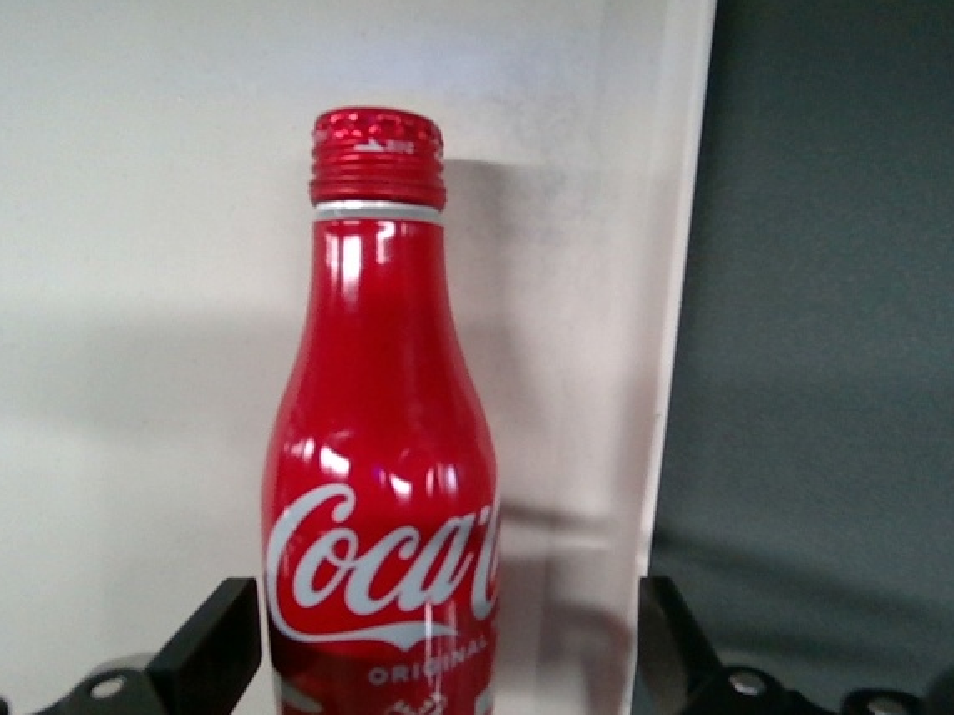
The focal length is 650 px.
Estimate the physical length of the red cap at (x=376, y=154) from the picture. About 1.0 inches.
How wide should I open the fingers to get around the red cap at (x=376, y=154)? About 0.7 inches.
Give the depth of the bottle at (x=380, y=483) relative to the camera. About 4.6 inches.
